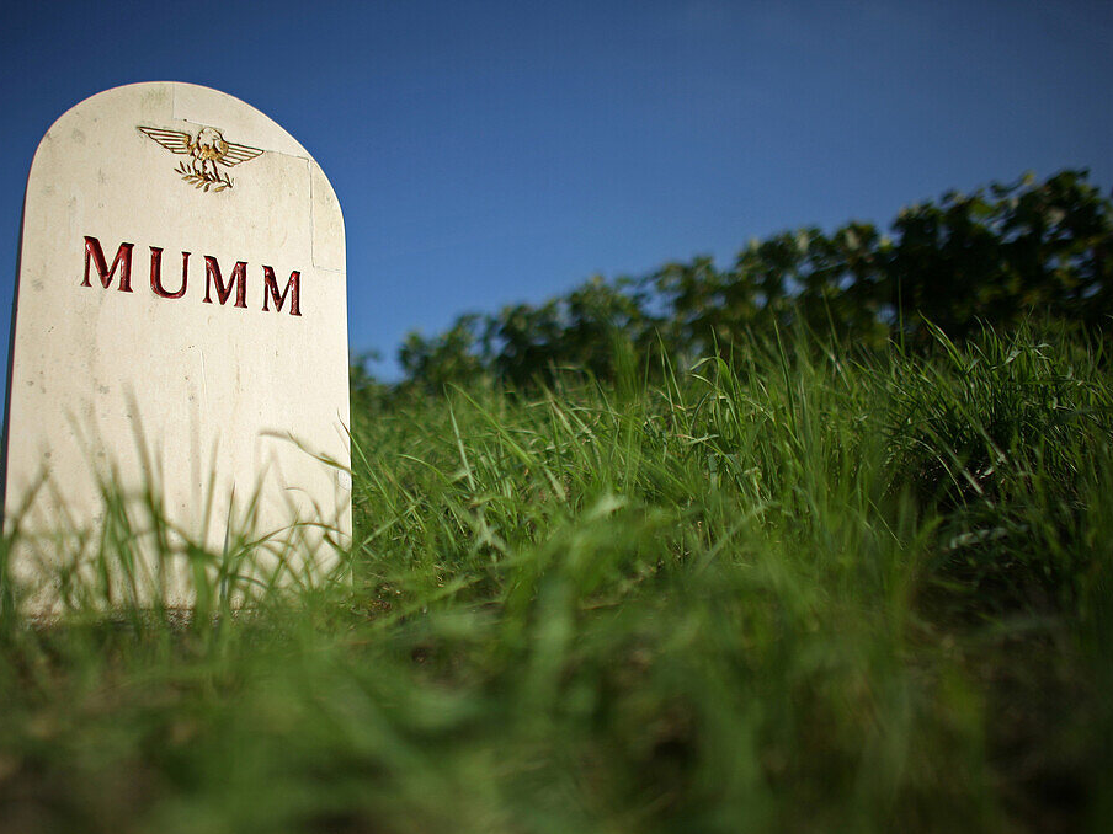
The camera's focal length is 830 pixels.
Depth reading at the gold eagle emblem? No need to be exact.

101 centimetres.

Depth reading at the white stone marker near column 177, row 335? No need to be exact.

97 centimetres.

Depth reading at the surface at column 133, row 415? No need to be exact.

93 centimetres.

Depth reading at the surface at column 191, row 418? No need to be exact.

97 centimetres.

